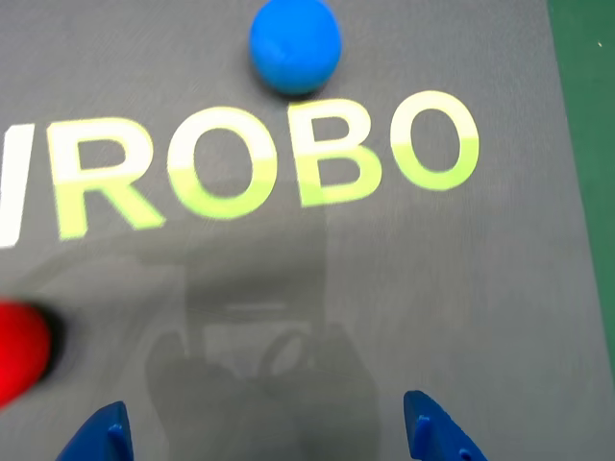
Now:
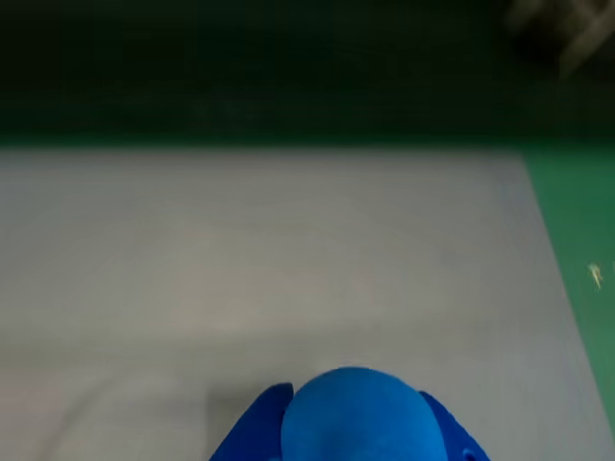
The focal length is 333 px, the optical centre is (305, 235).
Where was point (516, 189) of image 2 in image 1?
out of view
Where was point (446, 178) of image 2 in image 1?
out of view
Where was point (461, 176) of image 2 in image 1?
out of view
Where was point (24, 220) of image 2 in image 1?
out of view
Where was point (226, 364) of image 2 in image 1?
[87, 40]
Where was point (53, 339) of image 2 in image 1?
out of view
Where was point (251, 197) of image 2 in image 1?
out of view
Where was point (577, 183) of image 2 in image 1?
out of view
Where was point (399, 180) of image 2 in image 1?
out of view
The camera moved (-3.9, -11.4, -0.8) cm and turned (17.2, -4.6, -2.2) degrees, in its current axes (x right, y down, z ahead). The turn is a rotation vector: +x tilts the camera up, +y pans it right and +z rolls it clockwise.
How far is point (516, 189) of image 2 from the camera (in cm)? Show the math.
In image 1: out of view, so can't triangulate
Depth: about 25.3 cm
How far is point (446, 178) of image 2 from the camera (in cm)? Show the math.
In image 1: out of view, so can't triangulate
Depth: about 25.0 cm
